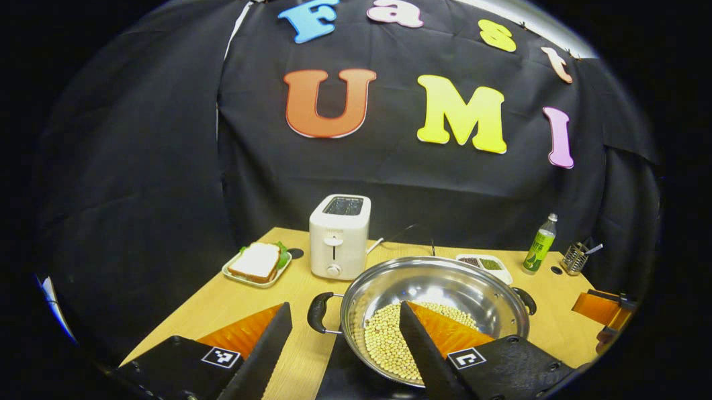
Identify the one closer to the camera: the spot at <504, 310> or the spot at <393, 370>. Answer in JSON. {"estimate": "spot at <393, 370>"}
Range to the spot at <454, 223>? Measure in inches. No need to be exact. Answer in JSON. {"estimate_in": 26}
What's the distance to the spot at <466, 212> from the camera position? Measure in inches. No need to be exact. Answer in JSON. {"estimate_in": 26}
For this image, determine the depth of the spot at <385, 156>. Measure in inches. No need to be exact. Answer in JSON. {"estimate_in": 26}
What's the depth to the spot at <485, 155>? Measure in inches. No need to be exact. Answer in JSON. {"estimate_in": 24}
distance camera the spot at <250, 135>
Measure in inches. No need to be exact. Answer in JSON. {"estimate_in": 26}
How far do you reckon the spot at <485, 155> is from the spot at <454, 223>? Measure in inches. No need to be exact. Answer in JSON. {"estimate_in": 11}
